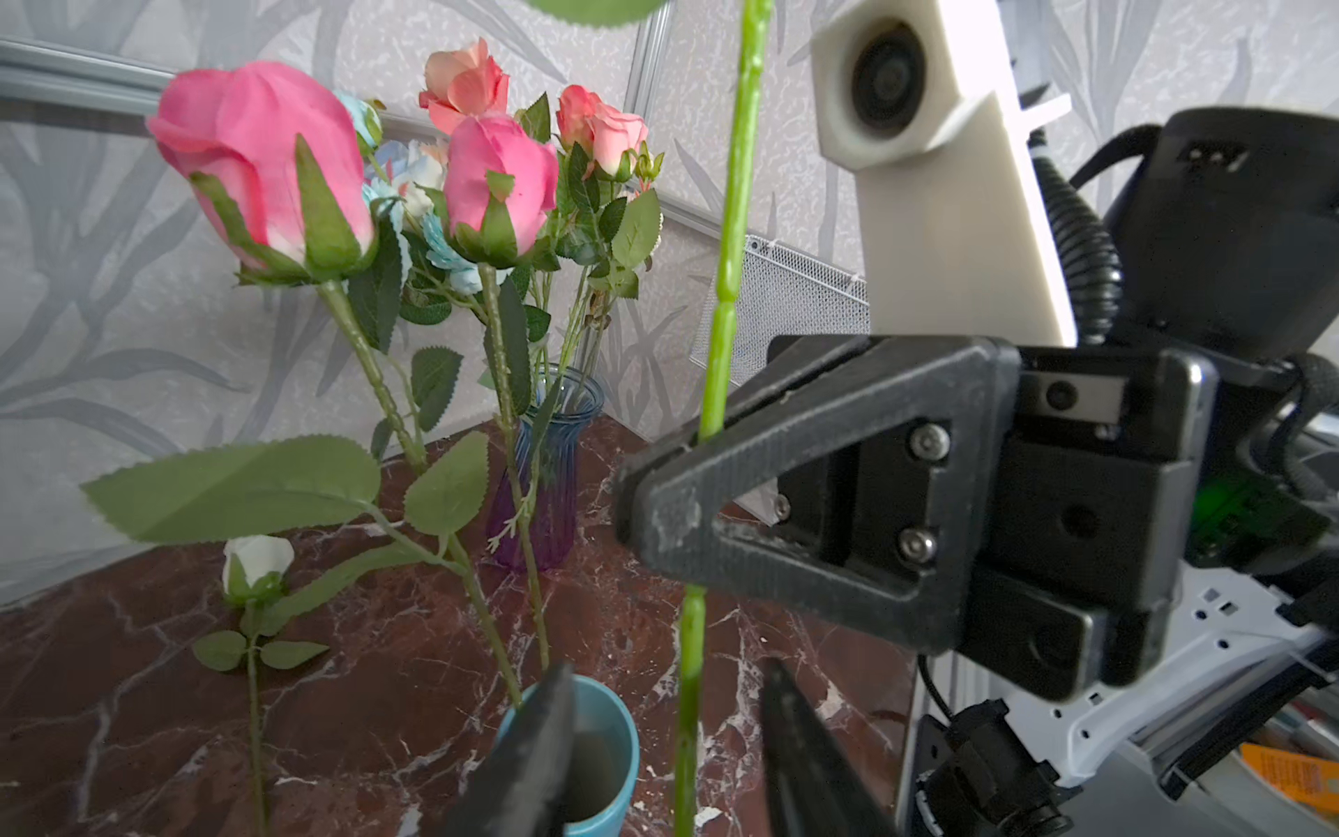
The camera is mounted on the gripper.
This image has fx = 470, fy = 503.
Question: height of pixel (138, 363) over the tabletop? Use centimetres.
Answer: 16.3 cm

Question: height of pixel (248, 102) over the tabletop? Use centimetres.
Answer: 44.1 cm

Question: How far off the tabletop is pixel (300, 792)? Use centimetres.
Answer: 0.0 cm

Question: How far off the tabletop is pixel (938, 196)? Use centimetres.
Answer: 47.5 cm

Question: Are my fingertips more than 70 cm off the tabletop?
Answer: no

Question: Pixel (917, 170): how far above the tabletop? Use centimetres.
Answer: 47.9 cm

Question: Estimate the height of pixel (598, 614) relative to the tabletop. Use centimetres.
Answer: 0.0 cm

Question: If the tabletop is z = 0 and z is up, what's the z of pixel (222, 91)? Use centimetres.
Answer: 44.2 cm

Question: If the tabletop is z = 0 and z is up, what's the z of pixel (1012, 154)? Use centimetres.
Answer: 48.6 cm

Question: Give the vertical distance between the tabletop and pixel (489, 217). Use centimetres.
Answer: 41.7 cm

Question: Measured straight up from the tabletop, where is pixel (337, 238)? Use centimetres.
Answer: 41.0 cm

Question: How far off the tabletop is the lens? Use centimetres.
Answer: 47.1 cm

